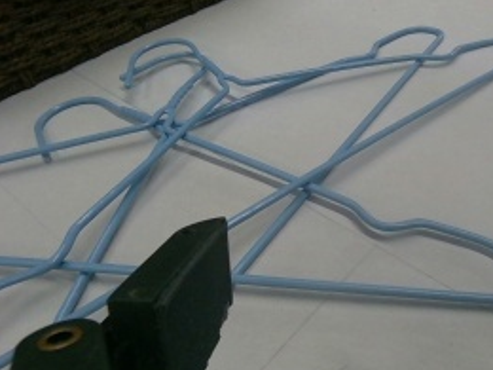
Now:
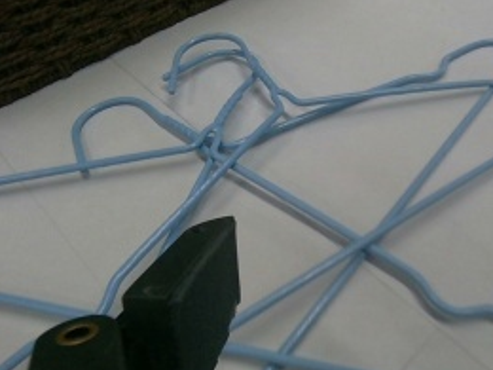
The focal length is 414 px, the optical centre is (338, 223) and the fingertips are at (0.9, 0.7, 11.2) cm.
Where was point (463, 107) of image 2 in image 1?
[393, 78]
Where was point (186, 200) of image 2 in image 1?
[139, 166]
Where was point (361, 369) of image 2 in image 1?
[306, 281]
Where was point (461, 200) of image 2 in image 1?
[393, 145]
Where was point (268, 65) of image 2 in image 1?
[217, 61]
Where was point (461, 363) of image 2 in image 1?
[397, 269]
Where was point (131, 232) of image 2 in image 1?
[89, 198]
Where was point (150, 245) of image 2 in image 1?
[104, 203]
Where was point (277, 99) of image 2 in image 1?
[224, 83]
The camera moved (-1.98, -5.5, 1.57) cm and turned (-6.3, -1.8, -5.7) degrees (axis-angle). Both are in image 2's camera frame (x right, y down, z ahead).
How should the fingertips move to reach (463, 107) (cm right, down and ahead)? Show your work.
Match in image 1: (393, 78)
Lens distortion: small
Without the rotation = (393, 78) rotated by (6.3, 1.8, 5.7) degrees = (426, 31)
Shift in y = 31 - 107 = -76 px
Pixels from centre = 31 - 223 = -192 px
Depth = (focal length · move down - pixels from centre · move ahead) / shift = (414 · (-5.5) - (-192) · 1.57) / (-76) = (-2277 - (-301.44)) / (-76) = -1975.56 / (-76) = 26.0 cm
Right of the camera = (x - centre x) · depth / focal length = (463 - 338) · 26.0 / 414 = 7.9 cm
Down from the camera = (y - centre y) · depth / focal length = (107 - 223) · 26.0 / 414 = -7.3 cm
Offset = (right, down, depth) - fingertips = (7.9, -7.3, 26.0) - (0.9, 0.7, 11.2) = (7.0, -8.0, 14.8) cm
Is that point where the fingertips would close? no
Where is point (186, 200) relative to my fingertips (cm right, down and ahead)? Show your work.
Match in image 1: (139, 166)
Lens distortion: small
Without the rotation = (139, 166) rotated by (6.3, 1.8, 5.7) degrees = (159, 101)
Shift in y = 101 - 200 = -99 px
Pixels from centre = 101 - 223 = -122 px
Depth = (focal length · move down - pixels from centre · move ahead) / shift = (414 · (-5.5) - (-122) · 1.57) / (-99) = (-2277 - (-191.54)) / (-99) = -2085.46 / (-99) = 21.1 cm
Right of the camera = (x - centre x) · depth / focal length = (186 - 338) · 21.1 / 414 = -7.7 cm
Down from the camera = (y - centre y) · depth / focal length = (200 - 223) · 21.1 / 414 = -1.2 cm
Offset = (right, down, depth) - fingertips = (-7.7, -1.2, 21.1) - (0.9, 0.7, 11.2) = (-8.6, -1.9, 9.9) cm
Is that point where the fingertips would close? no
